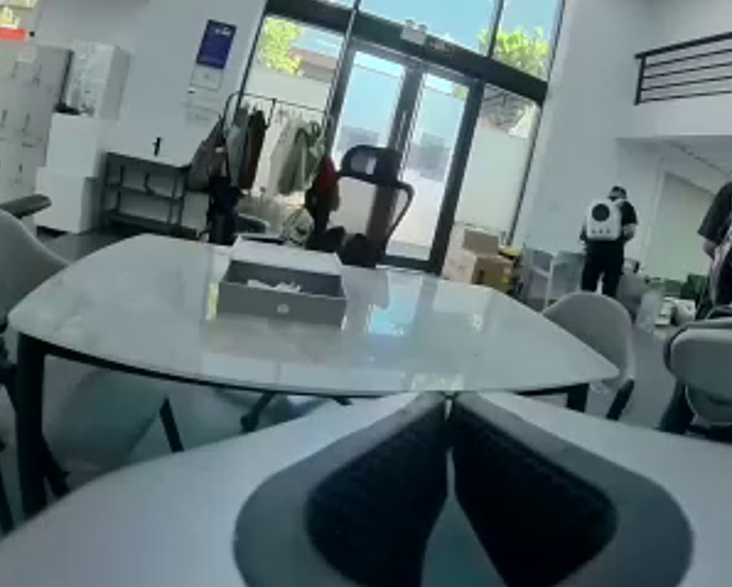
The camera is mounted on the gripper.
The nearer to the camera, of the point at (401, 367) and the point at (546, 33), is the point at (401, 367).
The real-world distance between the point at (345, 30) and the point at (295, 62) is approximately 0.6 m.
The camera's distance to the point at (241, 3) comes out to 2.9 m.
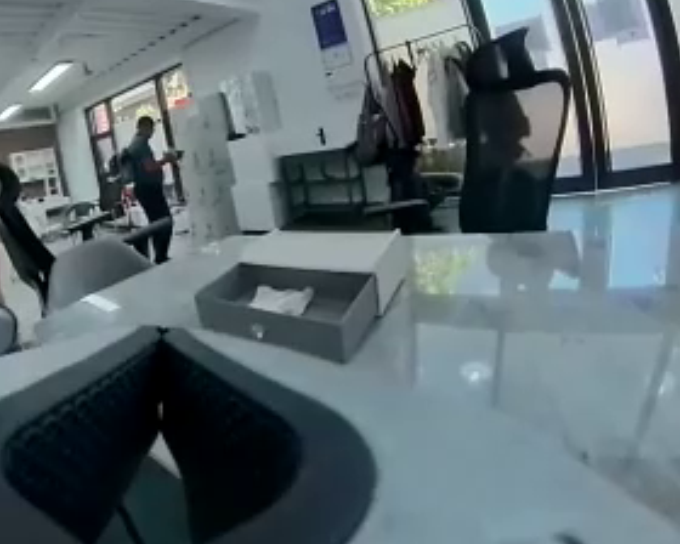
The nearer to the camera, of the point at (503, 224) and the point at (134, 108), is the point at (503, 224).
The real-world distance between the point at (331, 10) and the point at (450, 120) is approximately 1.6 m.
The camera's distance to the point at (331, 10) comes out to 3.1 m.
